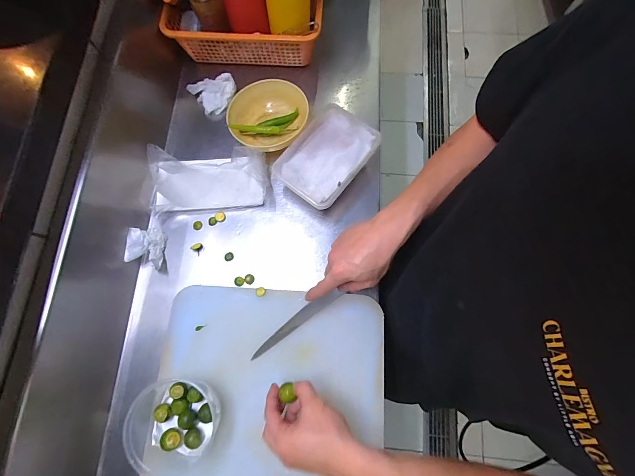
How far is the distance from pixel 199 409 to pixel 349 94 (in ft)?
2.040

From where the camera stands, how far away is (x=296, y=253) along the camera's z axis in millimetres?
545

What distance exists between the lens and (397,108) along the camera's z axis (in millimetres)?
1626

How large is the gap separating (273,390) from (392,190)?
1.191 m

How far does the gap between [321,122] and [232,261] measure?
0.294 metres

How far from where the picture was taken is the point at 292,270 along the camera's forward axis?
53.4cm

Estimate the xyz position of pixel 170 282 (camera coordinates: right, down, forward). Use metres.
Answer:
(-0.261, 0.078, 0.532)

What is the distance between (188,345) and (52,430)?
0.231 metres

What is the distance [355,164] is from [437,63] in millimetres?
1385

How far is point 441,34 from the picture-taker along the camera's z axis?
1.545 meters

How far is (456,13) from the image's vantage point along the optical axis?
157.5 centimetres

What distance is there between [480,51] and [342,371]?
1832mm

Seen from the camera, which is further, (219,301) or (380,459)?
(219,301)

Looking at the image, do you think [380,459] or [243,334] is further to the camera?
[243,334]

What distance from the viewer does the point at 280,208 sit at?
56.4 centimetres

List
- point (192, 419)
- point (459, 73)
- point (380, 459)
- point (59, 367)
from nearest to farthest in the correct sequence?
point (380, 459)
point (192, 419)
point (59, 367)
point (459, 73)

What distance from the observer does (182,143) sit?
586mm

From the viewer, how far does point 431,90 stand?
1.510 m

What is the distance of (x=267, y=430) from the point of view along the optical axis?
374mm

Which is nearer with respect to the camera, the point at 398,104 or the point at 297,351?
the point at 297,351

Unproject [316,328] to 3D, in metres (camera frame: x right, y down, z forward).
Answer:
(-0.002, 0.144, 0.476)

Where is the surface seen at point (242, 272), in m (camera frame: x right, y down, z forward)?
(-0.133, 0.061, 0.531)

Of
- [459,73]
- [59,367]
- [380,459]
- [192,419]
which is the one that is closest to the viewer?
[380,459]
